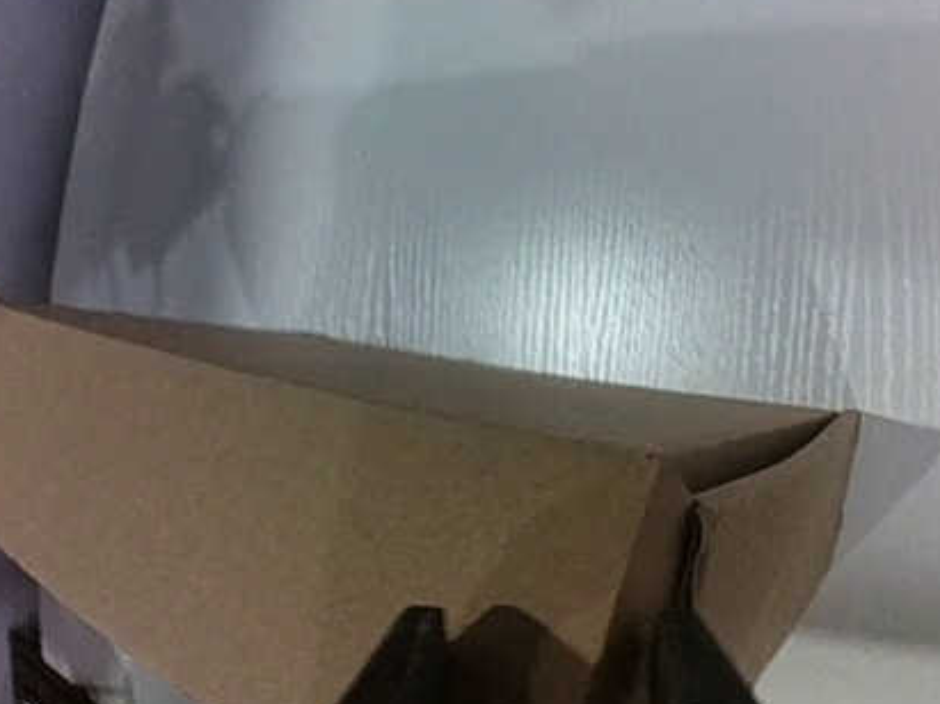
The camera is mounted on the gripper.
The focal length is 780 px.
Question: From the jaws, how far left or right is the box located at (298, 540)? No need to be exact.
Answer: 4 cm left.

